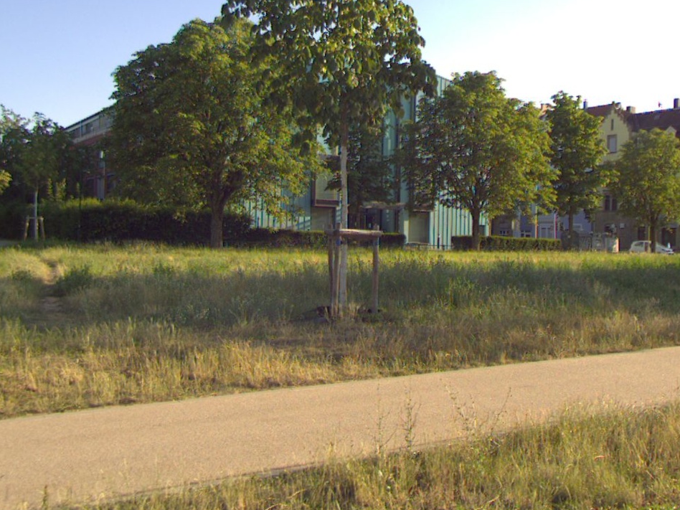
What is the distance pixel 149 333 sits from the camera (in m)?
7.50

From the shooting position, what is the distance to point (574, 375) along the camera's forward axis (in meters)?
7.14

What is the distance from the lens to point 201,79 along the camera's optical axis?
3191 cm

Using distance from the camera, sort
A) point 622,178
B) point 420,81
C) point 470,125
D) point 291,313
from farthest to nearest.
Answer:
point 622,178, point 470,125, point 291,313, point 420,81

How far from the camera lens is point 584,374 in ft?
24.0

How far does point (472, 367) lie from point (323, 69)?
3.43 m

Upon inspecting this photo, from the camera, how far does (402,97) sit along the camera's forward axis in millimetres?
9252

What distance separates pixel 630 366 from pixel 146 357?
16.8 feet

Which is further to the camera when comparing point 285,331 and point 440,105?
point 440,105

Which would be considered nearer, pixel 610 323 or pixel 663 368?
pixel 663 368

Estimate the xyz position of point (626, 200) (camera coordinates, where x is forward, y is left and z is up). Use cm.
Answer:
(5045, -2046, 376)

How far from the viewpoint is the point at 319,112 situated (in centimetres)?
820

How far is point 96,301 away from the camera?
1078 centimetres

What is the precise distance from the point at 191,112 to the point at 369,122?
20823mm

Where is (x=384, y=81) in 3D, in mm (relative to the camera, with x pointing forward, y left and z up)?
(8752, -554, 2086)

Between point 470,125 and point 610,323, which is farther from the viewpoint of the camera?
point 470,125

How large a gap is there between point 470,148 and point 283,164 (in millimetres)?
13693

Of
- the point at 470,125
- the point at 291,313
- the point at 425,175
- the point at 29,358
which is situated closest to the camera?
the point at 29,358

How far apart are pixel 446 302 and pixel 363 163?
28250 mm

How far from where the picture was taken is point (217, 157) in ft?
105

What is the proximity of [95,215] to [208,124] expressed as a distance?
1140 cm

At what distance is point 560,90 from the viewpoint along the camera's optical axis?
47600 millimetres

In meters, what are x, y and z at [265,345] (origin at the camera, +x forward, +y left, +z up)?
(7.58, 0.80, -0.92)
